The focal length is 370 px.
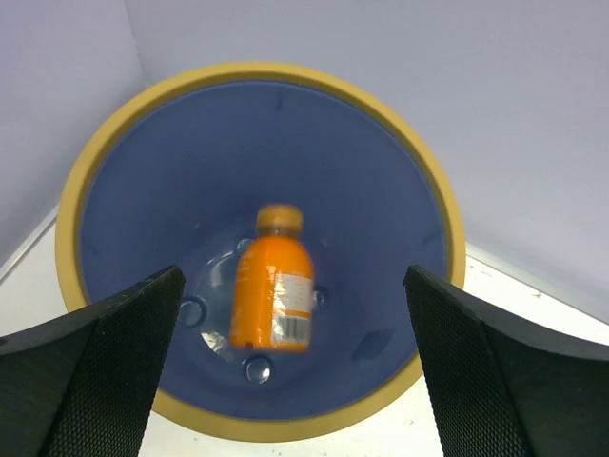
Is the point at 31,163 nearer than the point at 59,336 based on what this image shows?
No

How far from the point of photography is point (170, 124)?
0.840 feet

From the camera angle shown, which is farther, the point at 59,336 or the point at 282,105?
the point at 282,105

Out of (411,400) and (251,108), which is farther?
(411,400)

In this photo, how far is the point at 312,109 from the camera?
0.29 meters

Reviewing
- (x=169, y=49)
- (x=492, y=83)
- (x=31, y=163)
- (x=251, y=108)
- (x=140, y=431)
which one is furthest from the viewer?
(x=169, y=49)

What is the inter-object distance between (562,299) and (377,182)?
449mm

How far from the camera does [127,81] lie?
0.55 m

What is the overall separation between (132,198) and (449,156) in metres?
0.37

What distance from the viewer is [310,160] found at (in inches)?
13.24

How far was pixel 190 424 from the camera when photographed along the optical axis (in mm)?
178

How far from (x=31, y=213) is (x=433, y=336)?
1.740 feet

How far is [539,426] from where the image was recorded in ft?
0.22

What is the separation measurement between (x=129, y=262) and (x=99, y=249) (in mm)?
40

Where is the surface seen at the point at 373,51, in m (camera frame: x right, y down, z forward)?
(0.067, -0.191, 0.392)

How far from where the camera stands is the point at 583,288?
1.857 feet

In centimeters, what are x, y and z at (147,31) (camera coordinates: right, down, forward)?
(-22.3, -27.2, 50.0)

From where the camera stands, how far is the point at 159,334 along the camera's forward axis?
0.402ft

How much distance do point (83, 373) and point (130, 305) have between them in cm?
2.5

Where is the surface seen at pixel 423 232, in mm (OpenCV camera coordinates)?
(84, 1, 277)

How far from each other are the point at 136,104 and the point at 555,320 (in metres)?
0.61

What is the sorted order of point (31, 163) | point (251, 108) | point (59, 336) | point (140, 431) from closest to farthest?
1. point (59, 336)
2. point (140, 431)
3. point (251, 108)
4. point (31, 163)

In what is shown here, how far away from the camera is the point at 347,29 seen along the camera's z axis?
383mm
